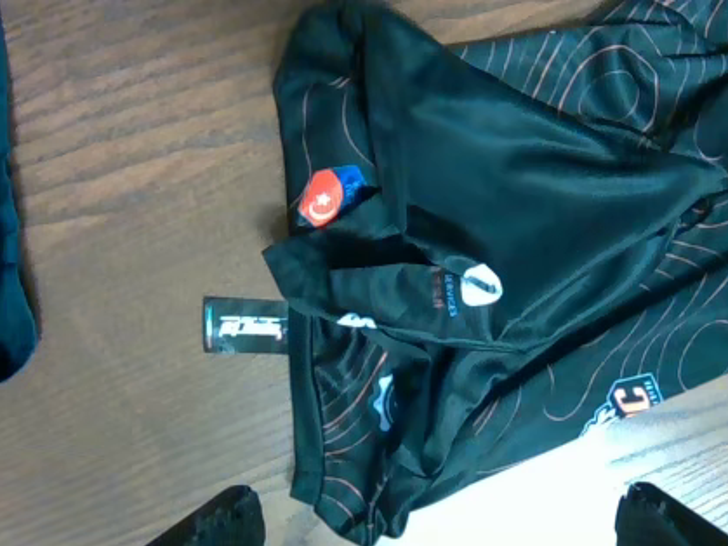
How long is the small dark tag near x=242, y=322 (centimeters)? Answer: 4.5 centimeters.
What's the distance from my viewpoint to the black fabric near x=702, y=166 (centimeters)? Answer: 29.9 centimeters.
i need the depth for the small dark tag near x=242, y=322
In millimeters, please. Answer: 313 millimeters.
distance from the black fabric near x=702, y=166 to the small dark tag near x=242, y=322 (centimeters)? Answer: 26.3 centimeters.
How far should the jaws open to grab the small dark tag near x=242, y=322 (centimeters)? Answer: 2.9 centimeters.
